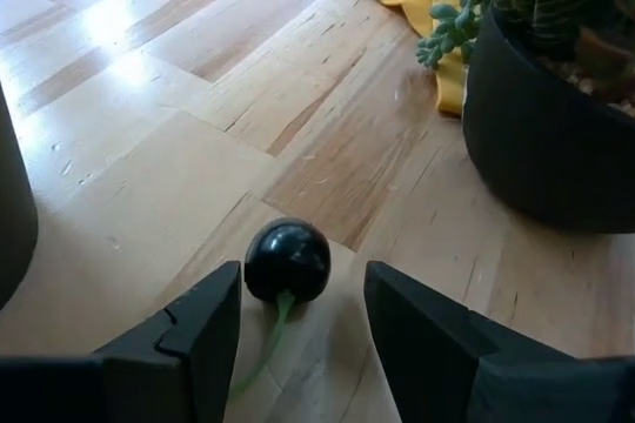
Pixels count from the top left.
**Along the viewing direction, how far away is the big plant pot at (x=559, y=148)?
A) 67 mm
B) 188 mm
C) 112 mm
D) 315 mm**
C)

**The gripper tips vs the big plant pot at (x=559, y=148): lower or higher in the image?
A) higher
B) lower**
B)

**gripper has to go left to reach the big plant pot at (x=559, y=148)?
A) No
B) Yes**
A)

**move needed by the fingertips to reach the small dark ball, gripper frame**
7 mm to the left; 6 mm up; 2 mm back

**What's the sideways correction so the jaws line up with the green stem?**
7 mm to the left

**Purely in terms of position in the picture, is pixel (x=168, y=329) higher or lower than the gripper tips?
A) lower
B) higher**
A)

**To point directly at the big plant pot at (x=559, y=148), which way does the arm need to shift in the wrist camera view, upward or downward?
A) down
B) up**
B)

